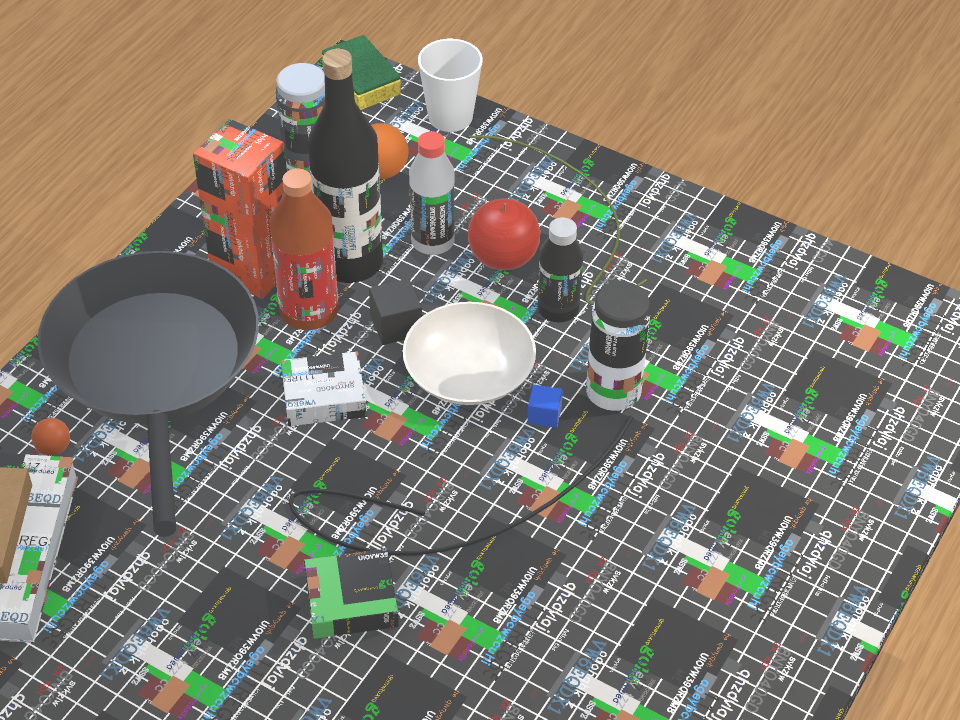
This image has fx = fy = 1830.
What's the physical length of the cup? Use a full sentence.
The estimate for the length of the cup is 0.11 m.
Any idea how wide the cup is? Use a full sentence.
The estimated width of the cup is 0.07 m.
